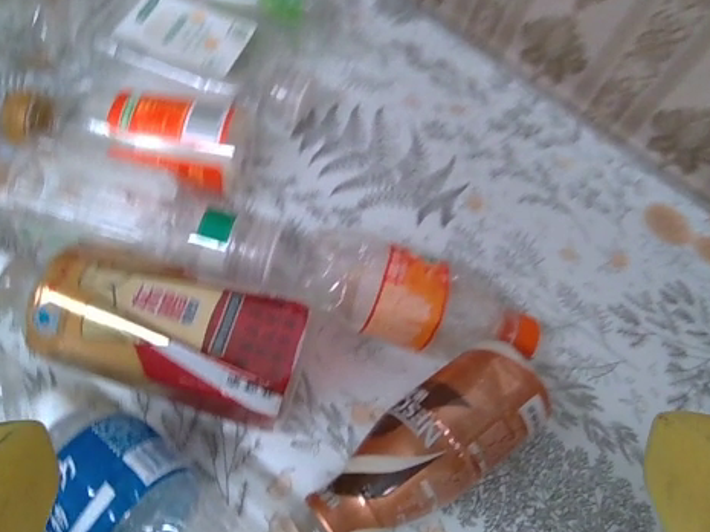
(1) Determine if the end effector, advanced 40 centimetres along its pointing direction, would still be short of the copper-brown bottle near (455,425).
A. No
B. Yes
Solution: A. No
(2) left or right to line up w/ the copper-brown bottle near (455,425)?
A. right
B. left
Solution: A. right
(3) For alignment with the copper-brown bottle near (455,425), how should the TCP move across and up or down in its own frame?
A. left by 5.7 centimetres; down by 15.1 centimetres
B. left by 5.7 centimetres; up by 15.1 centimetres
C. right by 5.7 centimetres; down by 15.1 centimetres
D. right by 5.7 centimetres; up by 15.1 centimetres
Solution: C. right by 5.7 centimetres; down by 15.1 centimetres
